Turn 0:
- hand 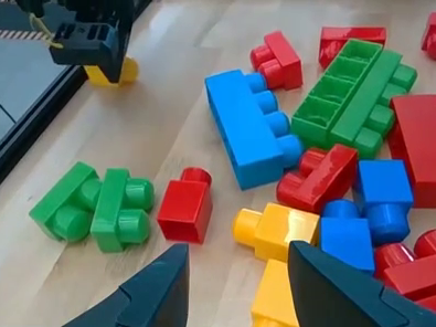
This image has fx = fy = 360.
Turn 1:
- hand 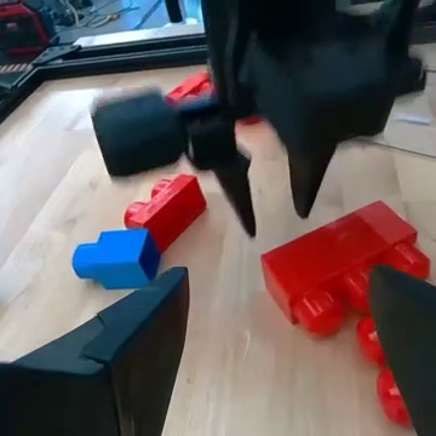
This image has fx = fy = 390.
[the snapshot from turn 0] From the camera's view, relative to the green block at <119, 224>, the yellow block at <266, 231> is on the right.
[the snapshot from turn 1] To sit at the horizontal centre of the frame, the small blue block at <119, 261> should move right.
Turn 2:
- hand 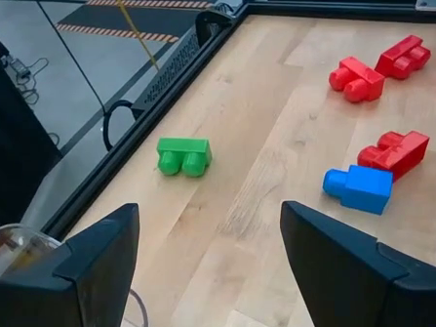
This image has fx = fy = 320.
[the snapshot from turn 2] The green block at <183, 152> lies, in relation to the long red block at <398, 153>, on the left side of it in the image.
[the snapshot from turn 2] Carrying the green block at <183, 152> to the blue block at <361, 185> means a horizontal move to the right in the frame.
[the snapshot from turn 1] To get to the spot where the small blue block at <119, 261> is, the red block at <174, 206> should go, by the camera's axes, 3.1 centimetres to the left, 3.9 centimetres down and 4.2 centimetres back.
